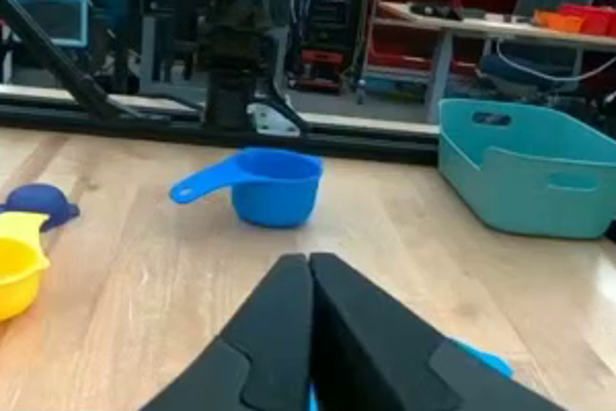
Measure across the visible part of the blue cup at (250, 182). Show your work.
Physical size: about 9.8 cm
Opposite edges: (200, 172), (314, 197)
Size in pixels = sqrt((314 - 200)^2 + (197 - 172)^2) = 117 px
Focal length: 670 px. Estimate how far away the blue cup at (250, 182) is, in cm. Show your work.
Depth = focal length * physical size / size in pixels = 670 * 9.8 / 117 = 56.1 cm
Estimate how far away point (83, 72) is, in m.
0.734
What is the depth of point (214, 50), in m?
0.707
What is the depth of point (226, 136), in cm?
74.3
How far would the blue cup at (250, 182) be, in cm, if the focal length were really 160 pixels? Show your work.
Depth = focal length * physical size / size in pixels = 160 * 9.8 / 117 = 13.4 cm
